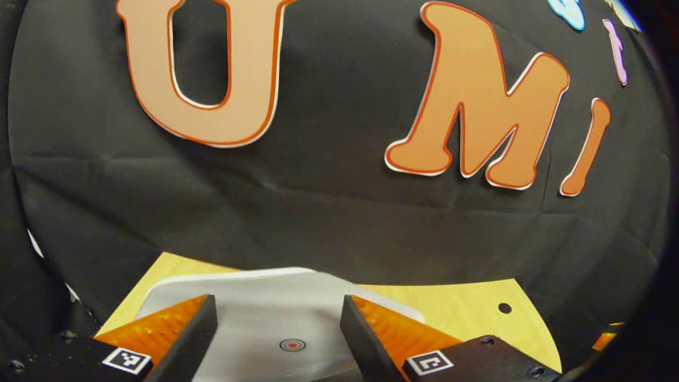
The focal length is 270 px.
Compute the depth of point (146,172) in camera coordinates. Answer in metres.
0.412 metres

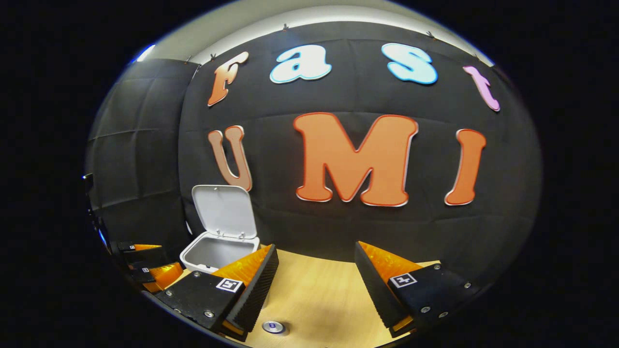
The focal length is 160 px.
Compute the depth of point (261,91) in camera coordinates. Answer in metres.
0.462 metres

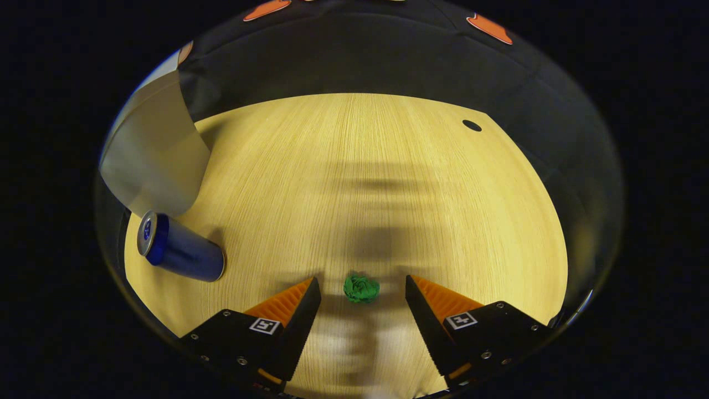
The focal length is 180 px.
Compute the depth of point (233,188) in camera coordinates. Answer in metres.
0.206 metres

